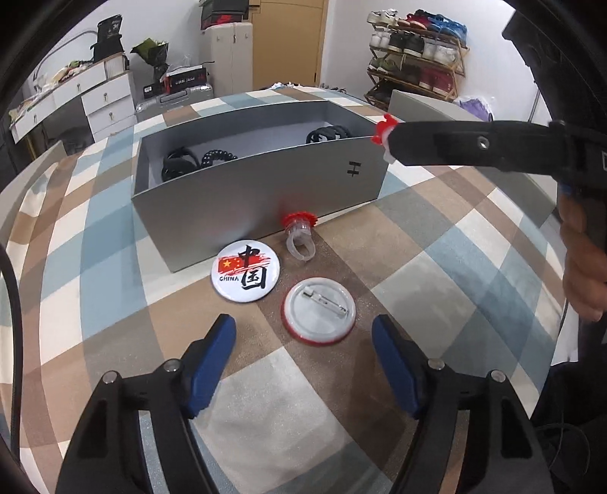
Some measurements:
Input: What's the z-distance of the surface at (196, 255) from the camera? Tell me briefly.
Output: It's about 138mm away.
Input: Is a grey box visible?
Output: Yes
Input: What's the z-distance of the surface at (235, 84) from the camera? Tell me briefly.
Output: The depth is 1169mm.
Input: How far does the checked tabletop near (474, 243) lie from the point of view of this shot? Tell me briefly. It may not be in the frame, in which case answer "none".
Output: 180mm or so.
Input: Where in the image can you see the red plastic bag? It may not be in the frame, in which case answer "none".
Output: none
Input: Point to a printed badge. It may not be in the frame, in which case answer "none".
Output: (246, 272)
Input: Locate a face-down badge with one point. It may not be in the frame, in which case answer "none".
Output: (318, 310)
